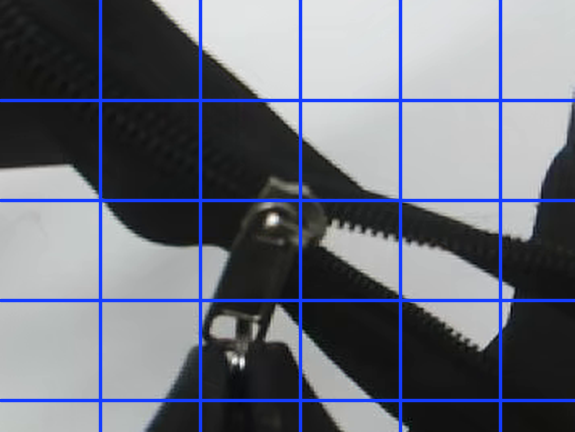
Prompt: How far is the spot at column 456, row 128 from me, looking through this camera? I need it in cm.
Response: 36.7 cm

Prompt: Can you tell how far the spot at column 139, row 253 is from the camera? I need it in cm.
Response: 36.6 cm

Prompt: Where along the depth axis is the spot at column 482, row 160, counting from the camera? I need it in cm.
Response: 35.4 cm

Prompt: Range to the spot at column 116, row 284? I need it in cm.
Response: 35.9 cm

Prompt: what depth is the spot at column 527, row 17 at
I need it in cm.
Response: 39.4 cm

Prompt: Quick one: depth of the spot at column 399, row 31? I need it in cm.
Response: 40.9 cm

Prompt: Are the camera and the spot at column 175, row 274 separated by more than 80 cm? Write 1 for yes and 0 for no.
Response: 0

